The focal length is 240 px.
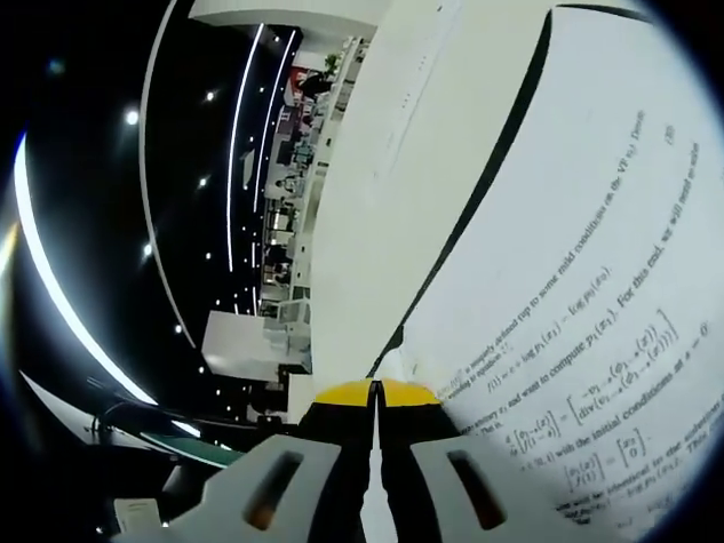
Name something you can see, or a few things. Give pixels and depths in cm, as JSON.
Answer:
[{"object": "printed page", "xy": [567, 341], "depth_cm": 4.1}]

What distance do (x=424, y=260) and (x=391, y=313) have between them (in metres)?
0.051

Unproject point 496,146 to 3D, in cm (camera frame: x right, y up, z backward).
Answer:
(5.5, 5.2, -7.9)

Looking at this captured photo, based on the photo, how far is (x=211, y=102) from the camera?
2.722 m

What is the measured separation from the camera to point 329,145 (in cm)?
190.9

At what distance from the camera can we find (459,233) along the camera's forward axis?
102 mm

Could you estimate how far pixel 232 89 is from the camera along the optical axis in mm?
3107

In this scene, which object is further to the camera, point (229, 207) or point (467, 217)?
point (229, 207)

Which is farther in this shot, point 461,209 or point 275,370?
point 275,370

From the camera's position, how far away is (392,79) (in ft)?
0.741

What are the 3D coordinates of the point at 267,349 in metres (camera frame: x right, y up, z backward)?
(-1.684, -1.361, -3.876)

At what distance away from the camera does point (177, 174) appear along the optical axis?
266.3 cm

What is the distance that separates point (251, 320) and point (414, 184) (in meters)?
4.708

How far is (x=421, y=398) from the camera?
0.087m

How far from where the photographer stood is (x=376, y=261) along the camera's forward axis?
0.679 ft

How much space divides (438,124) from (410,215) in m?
0.065

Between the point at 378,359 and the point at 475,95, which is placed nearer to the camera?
the point at 475,95

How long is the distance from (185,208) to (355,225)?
165.05 inches
